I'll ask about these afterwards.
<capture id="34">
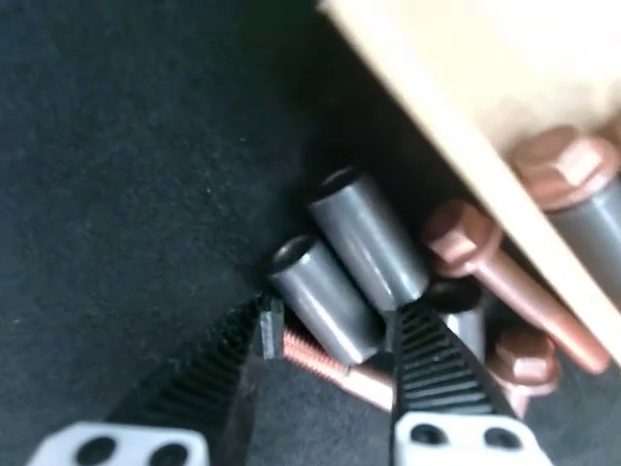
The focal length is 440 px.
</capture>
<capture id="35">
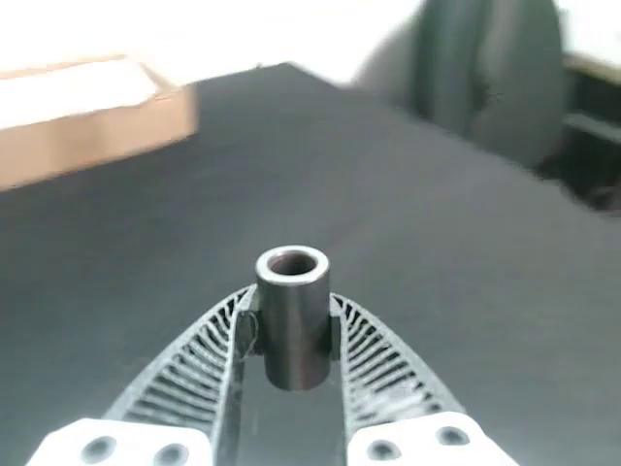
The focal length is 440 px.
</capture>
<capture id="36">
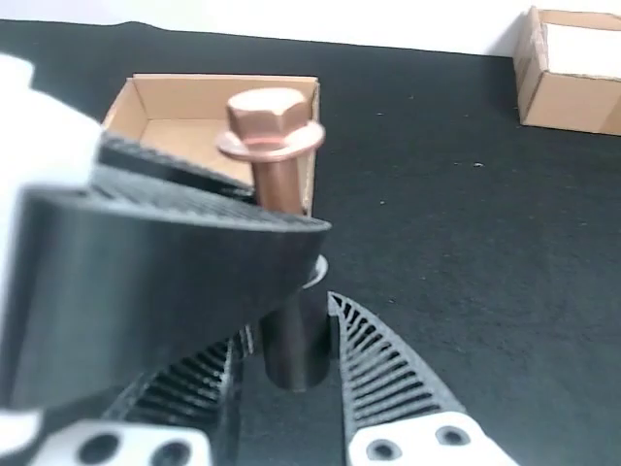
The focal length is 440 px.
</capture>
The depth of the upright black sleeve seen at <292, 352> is 12.1 cm.
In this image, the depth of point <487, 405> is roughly 23.6 cm.
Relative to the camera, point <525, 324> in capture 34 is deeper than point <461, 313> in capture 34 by 2.1 cm.
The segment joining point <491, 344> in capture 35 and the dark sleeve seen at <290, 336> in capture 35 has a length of 20.2 cm.
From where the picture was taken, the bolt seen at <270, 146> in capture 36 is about 9.6 cm away.
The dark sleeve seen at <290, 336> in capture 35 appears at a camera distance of 12.0 cm.
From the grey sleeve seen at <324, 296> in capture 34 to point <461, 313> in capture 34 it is 3.5 cm.
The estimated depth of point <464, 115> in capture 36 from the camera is 39.3 cm.
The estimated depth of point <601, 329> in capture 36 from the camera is 26.1 cm.
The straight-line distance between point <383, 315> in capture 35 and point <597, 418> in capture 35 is 13.3 cm.
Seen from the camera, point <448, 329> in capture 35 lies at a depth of 28.4 cm.
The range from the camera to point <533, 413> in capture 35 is 24.7 cm.
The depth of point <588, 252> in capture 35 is 35.8 cm.
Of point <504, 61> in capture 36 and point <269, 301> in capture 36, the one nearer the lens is point <269, 301> in capture 36.
